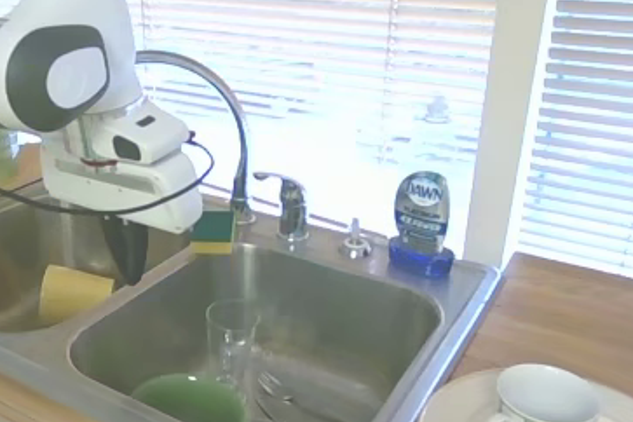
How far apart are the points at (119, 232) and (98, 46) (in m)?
0.23
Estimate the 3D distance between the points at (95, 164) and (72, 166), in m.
0.06
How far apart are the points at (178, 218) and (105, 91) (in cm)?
14.0
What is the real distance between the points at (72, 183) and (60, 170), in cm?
2.1
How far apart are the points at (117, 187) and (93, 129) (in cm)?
7.4
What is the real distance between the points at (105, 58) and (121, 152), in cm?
9.2
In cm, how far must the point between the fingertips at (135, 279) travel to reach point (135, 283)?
1.3
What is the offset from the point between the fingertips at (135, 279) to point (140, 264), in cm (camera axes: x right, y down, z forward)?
0.8, -1.9, -1.9
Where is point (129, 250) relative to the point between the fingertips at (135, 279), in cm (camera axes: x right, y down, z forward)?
-0.1, -3.5, -4.0
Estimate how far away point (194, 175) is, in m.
0.67
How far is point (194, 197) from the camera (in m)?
0.67
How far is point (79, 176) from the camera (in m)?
0.73
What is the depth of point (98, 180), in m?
0.71
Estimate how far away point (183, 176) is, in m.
0.66
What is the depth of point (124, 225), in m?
0.73
